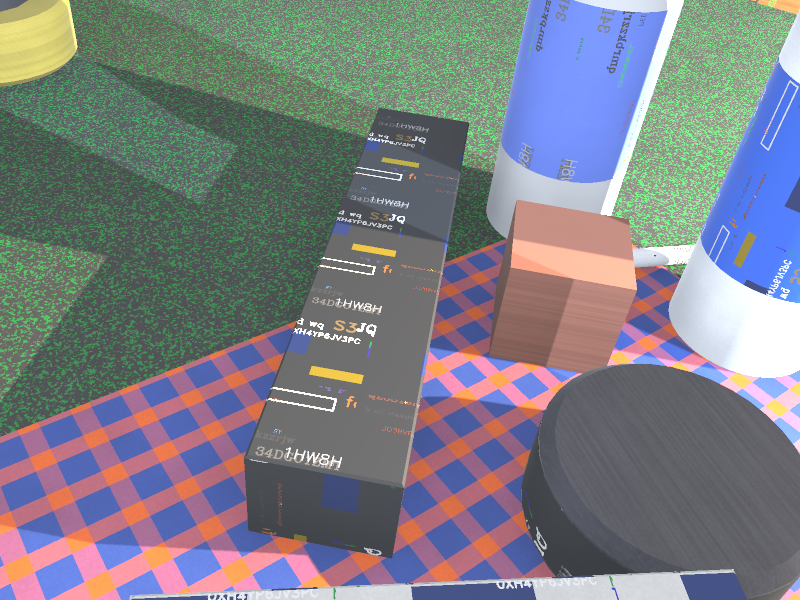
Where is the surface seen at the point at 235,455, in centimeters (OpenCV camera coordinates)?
(-5.5, 5.2, 25.5)

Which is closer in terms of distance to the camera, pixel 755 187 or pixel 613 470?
pixel 613 470

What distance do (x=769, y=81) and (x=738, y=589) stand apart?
0.599 ft

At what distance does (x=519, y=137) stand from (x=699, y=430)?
0.154 meters

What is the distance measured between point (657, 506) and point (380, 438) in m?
0.080

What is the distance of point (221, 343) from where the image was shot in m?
0.295

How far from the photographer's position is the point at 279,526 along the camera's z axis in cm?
22.9

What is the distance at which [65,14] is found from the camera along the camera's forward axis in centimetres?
44.2

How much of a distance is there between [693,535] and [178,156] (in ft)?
0.993

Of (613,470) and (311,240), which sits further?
(311,240)

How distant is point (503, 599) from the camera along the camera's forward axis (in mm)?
153

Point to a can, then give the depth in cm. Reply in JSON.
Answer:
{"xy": [663, 481], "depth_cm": 22.0}

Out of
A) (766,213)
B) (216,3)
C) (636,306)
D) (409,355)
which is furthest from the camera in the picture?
(216,3)

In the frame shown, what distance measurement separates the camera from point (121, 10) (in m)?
0.526

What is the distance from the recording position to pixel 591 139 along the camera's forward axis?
0.318 meters

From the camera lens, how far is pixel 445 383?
11.37 inches

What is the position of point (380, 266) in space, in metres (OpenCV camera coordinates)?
(-0.007, -0.012, 0.277)

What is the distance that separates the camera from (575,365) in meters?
0.298
